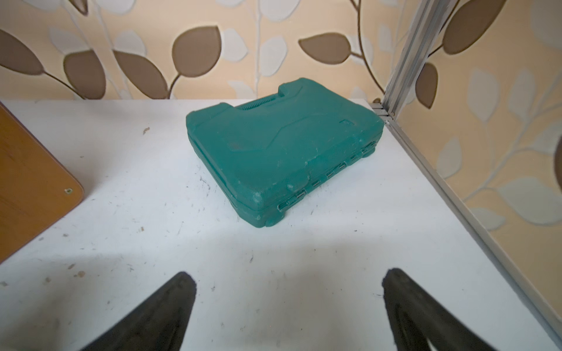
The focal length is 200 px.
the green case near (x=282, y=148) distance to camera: 23.6 centimeters.
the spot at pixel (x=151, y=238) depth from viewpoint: 21.2 centimeters.
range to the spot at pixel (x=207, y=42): 35.3 centimeters.
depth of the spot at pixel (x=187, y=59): 36.7 centimeters.
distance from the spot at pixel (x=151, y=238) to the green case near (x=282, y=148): 17.0 centimeters.
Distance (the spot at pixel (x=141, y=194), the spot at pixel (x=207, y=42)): 27.0 centimeters.
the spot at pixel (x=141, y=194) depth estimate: 24.9 centimeters.
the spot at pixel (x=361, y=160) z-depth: 31.8 centimeters.
